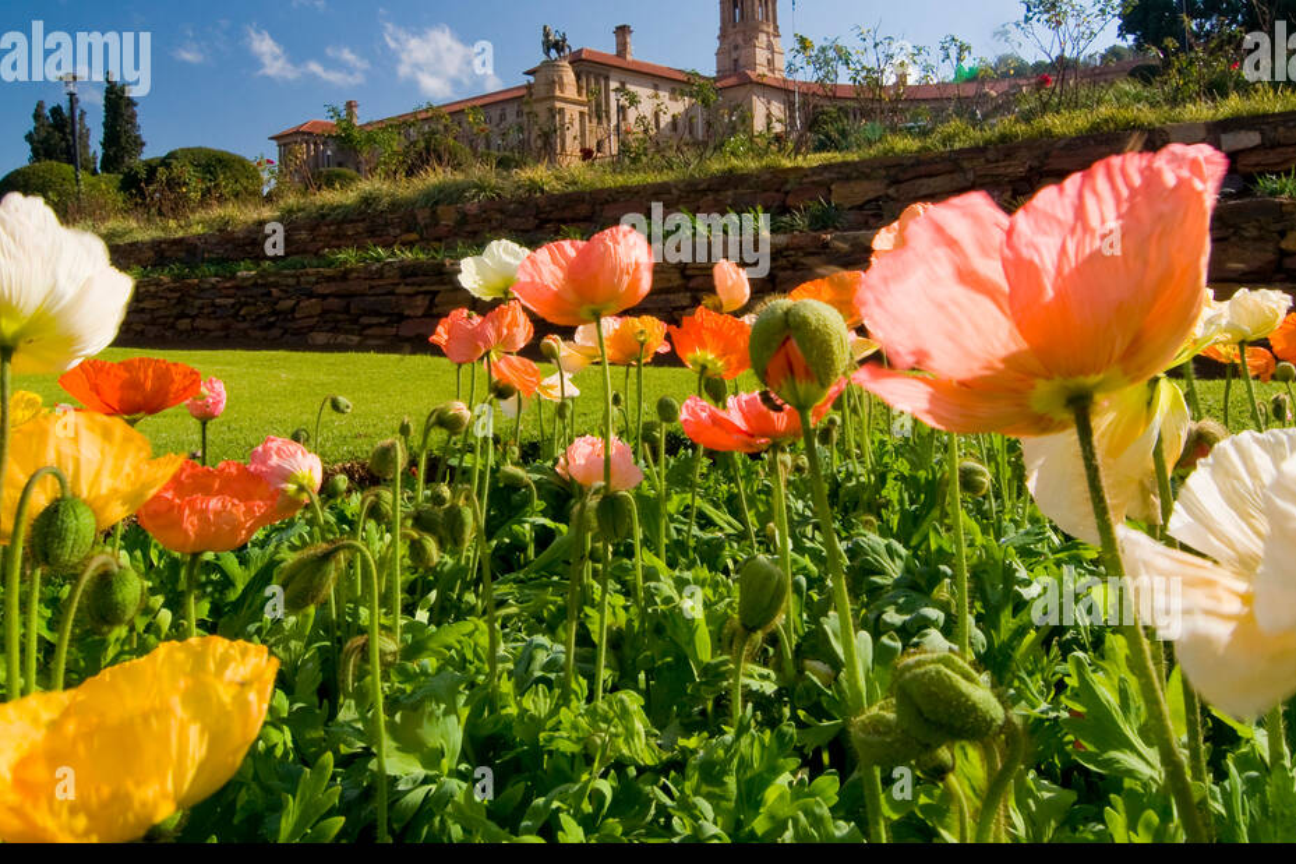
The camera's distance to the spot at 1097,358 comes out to 23 centimetres.
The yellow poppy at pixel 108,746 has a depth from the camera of 23 centimetres.
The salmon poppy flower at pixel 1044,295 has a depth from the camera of 23 centimetres.
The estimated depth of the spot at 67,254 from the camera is 25 centimetres.
